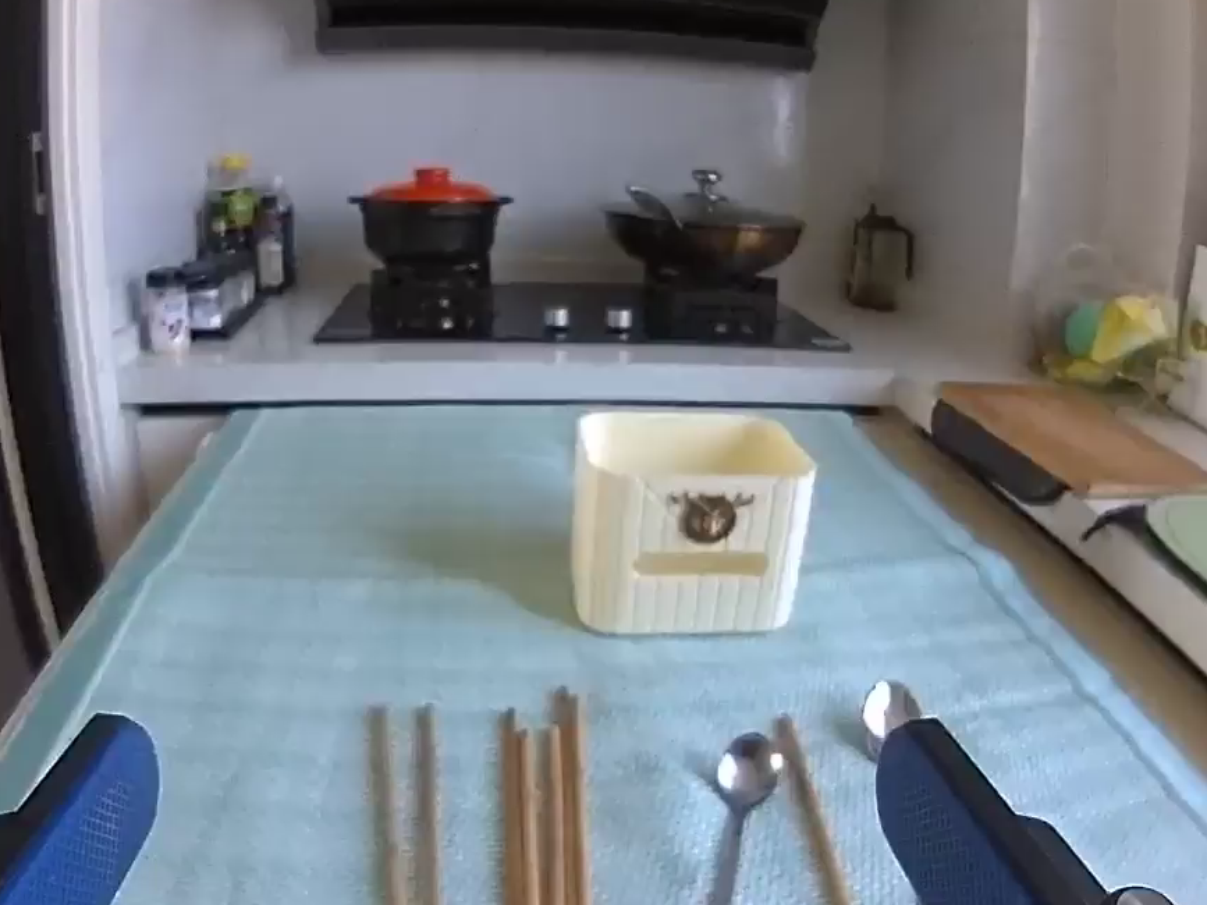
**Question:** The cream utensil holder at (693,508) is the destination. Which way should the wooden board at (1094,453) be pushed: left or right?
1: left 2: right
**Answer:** 1

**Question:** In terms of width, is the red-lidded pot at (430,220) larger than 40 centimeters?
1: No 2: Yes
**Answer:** 1

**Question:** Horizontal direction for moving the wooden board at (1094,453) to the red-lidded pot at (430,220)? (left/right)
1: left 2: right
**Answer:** 1

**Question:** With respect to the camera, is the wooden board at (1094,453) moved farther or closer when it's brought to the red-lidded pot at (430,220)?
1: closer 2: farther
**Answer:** 2

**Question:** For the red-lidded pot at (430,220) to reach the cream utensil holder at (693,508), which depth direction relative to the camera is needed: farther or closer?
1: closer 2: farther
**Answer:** 1

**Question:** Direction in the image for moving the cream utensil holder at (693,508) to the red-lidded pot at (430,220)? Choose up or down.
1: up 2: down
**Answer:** 1

